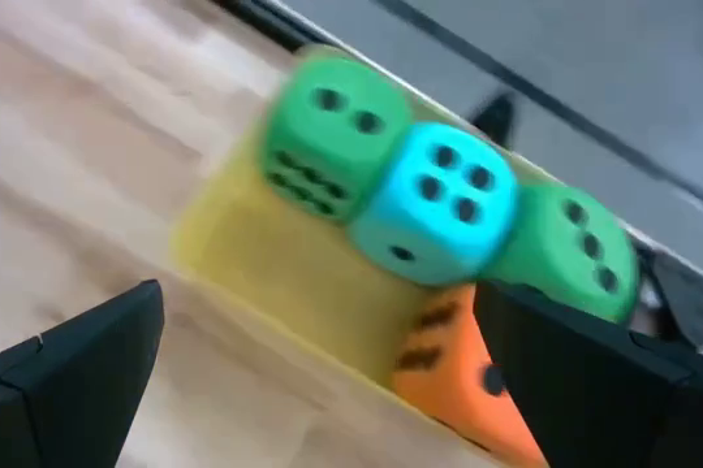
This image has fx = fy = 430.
Prompt: Suppose the picture is drawn on a screen starting at its bottom row. Which shows up first, the orange die at column 447, row 377 or the green die at column 566, row 255?
Response: the orange die

Prompt: Starting at the green die at column 566, row 255 in the picture, which horizontal direction leads toward the orange die at column 447, row 377, left or right?
Response: left

Prompt: Someone named the side of the green die at column 566, row 255 that the orange die at column 447, row 377 is on and got it right. Which side did they name, left or right?
Response: left

